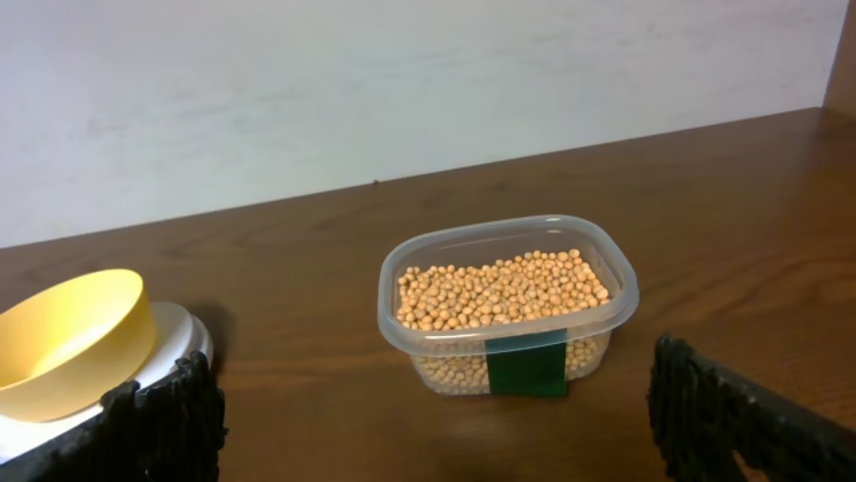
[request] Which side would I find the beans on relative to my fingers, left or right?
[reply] Right.
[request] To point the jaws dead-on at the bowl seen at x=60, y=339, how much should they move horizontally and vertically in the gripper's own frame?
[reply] 28.3 cm left and 13.9 cm down.
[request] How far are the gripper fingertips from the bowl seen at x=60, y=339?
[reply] Roughly 37.2 cm.
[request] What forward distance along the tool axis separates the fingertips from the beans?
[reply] Roughly 18.7 cm.
